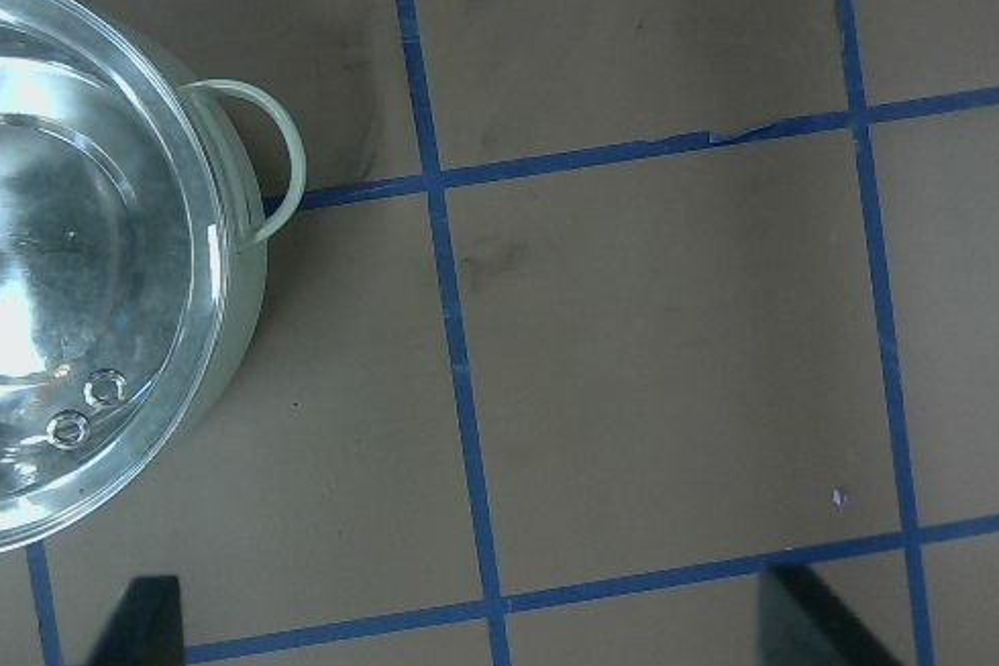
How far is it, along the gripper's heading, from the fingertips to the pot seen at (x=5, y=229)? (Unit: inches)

10.8 in

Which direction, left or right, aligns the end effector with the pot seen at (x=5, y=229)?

left

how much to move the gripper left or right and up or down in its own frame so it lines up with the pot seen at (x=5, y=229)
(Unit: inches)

left by 7.5 in, up by 1.5 in

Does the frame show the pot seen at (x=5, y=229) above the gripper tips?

yes

